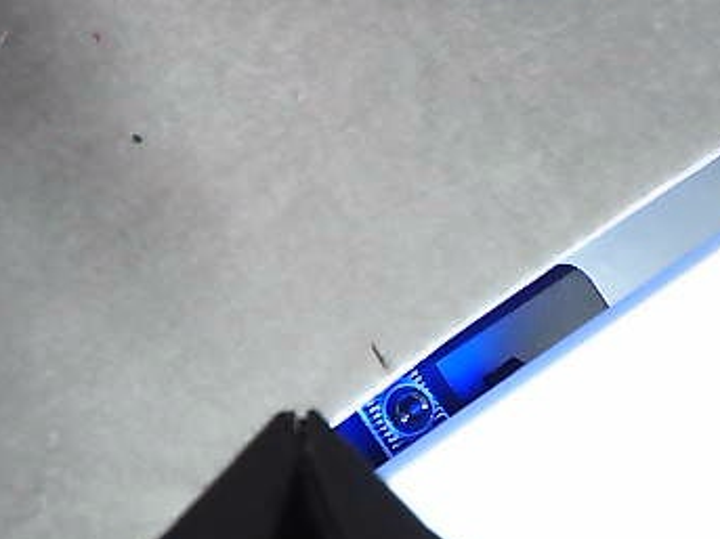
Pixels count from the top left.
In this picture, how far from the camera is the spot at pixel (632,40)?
approx. 0.356 meters
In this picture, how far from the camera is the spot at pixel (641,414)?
approx. 0.344 meters
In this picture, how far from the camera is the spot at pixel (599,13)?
approx. 0.354 meters
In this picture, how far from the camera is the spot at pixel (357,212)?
approx. 0.324 meters
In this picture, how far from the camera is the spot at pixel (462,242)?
approx. 0.331 meters
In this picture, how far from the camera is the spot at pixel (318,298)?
approx. 0.317 meters
